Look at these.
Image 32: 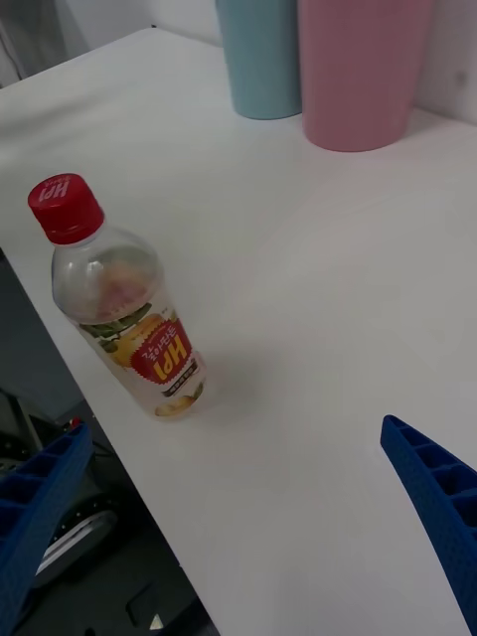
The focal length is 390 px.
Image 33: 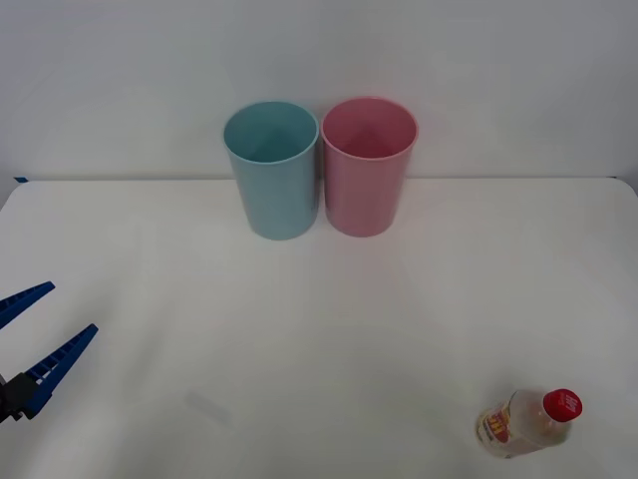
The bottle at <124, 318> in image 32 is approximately 6.3 cm in width.
